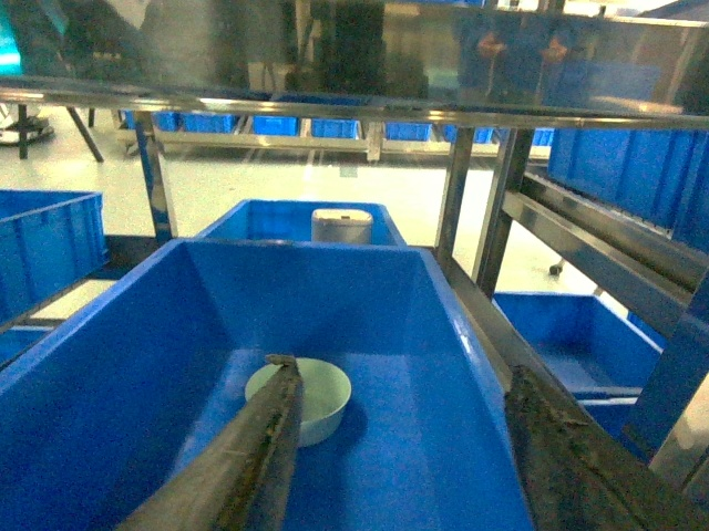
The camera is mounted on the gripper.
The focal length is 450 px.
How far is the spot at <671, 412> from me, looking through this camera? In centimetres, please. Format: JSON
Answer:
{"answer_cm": 42.2}
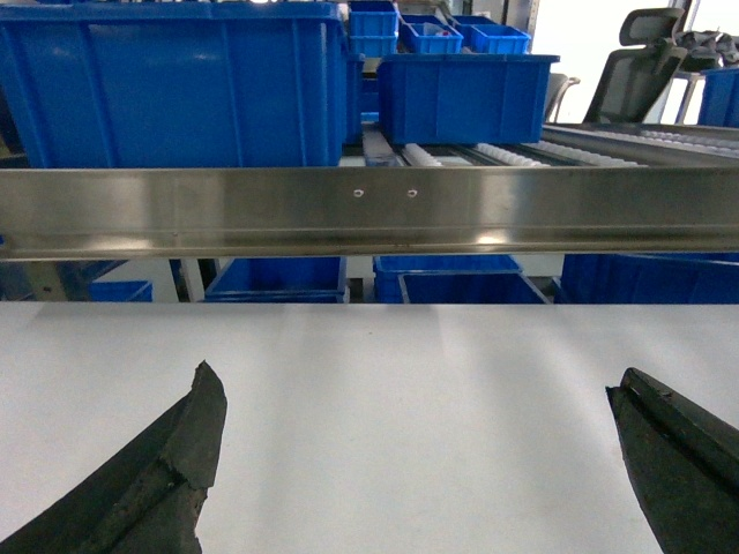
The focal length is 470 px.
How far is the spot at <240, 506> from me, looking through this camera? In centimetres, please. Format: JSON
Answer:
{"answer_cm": 35.2}
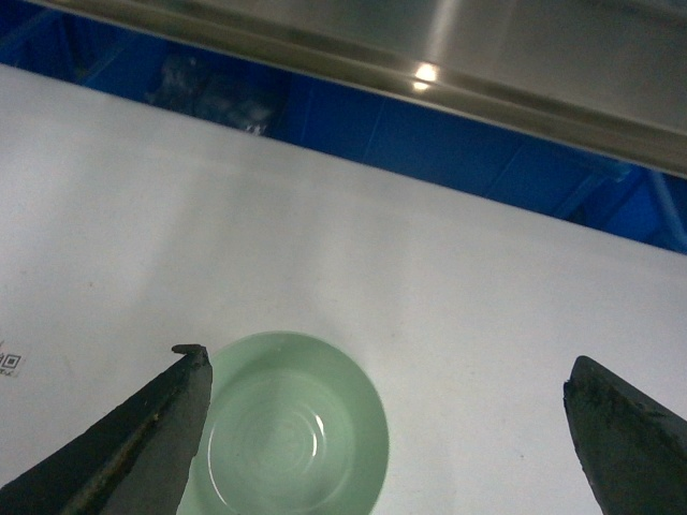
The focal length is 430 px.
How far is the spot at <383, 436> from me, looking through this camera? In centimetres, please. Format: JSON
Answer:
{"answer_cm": 25.0}
